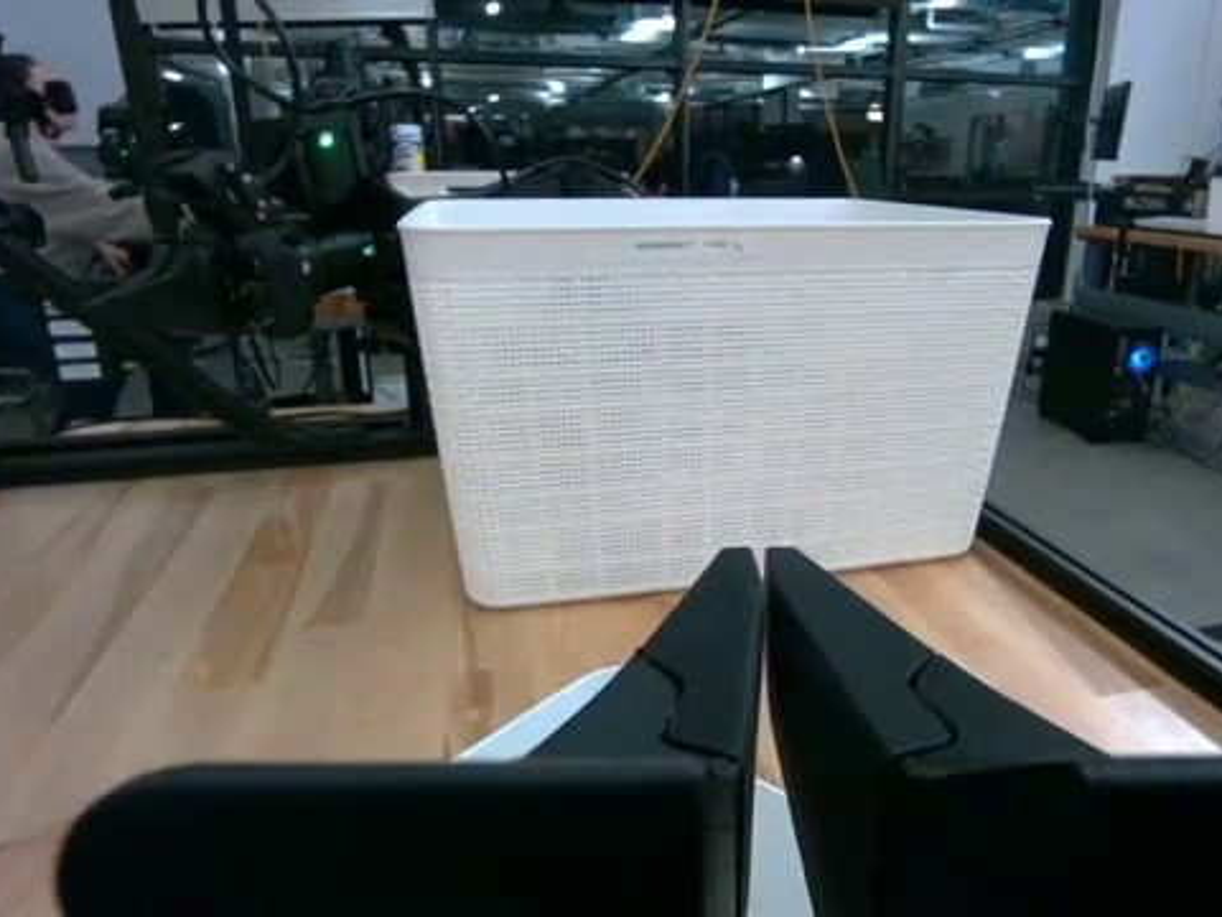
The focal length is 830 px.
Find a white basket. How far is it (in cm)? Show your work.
Location: (721, 365)
Endpoints: (431, 402), (1004, 402)
Apparent span = 1004 - 431 = 573 px
Actual span ≈ 33.5 cm
Distance from the camera = focal length * actual span / apparent span = 830 * 33.5 / 573 = 48.5 cm
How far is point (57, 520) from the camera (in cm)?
60.1
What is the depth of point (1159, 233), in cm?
323.8
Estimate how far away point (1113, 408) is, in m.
3.413
